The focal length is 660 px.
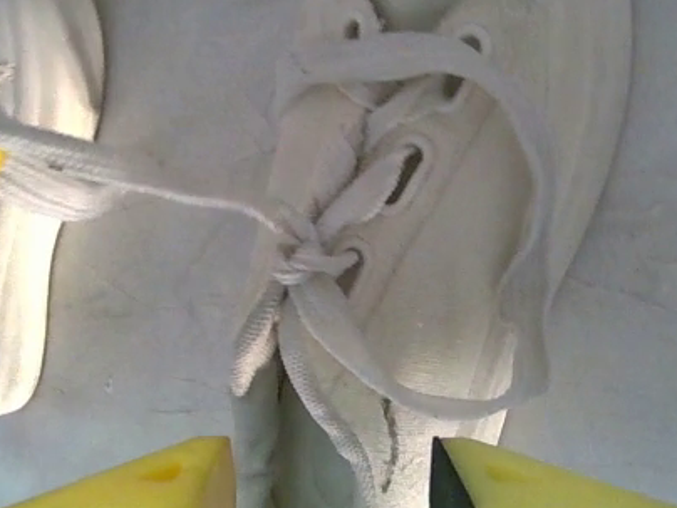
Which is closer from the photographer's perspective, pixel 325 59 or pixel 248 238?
pixel 325 59

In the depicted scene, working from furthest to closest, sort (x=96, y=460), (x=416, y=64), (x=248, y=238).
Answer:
(x=96, y=460) → (x=248, y=238) → (x=416, y=64)

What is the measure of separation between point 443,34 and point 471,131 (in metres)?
0.03

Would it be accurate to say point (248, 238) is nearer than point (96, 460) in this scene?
Yes

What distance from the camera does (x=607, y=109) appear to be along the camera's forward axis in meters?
0.20

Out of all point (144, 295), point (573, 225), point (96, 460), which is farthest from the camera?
point (96, 460)

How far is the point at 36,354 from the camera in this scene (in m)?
0.35

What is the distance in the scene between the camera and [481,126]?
0.583ft

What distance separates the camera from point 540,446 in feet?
0.74

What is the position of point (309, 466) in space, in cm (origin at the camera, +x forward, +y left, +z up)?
(19.5, 0.9, -6.2)

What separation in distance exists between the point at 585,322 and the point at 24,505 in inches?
7.11

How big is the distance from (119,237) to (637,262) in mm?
231

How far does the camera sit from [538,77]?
17.6cm

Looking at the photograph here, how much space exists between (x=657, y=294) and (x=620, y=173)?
0.04m

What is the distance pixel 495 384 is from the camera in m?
0.19

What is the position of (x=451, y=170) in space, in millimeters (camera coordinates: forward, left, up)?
(181, -31, 23)

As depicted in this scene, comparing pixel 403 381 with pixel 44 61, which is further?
pixel 44 61

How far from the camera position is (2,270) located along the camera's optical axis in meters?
0.32

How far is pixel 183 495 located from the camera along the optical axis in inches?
2.91

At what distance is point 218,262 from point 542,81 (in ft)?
0.54

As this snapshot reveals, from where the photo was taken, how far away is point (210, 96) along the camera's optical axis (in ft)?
0.92

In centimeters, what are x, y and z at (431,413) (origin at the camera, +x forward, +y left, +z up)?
(16.2, -2.3, -3.8)

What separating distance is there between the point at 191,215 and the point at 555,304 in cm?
16.0
